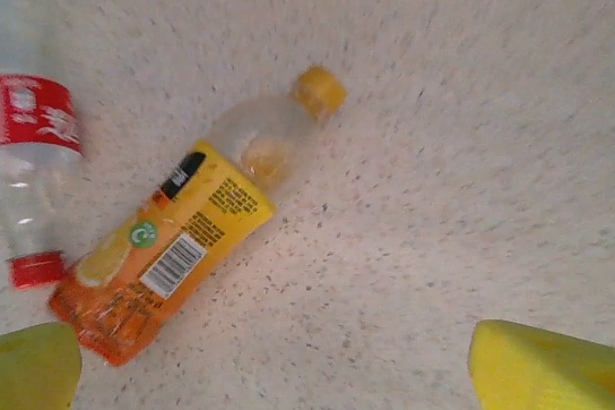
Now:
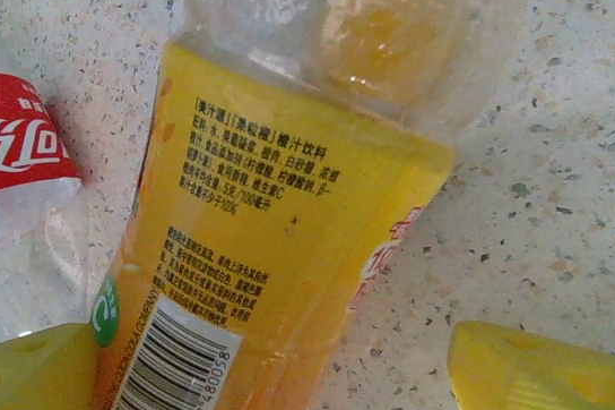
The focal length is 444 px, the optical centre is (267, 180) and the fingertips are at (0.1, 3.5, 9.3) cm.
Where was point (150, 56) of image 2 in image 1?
[147, 114]
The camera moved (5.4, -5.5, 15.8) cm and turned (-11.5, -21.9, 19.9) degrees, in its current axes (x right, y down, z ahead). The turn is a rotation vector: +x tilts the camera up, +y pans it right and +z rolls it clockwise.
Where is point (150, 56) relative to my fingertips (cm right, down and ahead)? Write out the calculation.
In image 1: (147, 114)
Lens distortion: small
With the camera's turn undone = (147, 114) rotated by (11.5, 21.9, -19.9) degrees = (284, 41)
Parallax in x = 284 - 150 = 134 px
Pixels from centre = 284 - 267 = 17 px
Depth = (focal length * move right - pixels from centre * move ahead) / parallax = (444 * 5.4 - 17 * 15.8) / 134 = (2397.6 - 268.6) / 134 = 2129 / 134 = 15.9 cm
Right of the camera = (x - centre x) * depth / focal length = (150 - 267) * 15.9 / 444 = -4.2 cm
Down from the camera = (y - centre y) * depth / focal length = (56 - 180) * 15.9 / 444 = -4.4 cm
Offset = (right, down, depth) - fingertips = (-4.2, -4.4, 15.9) - (0.1, 3.5, 9.3) = (-4.3, -7.9, 6.6) cm
Between the fingers? no
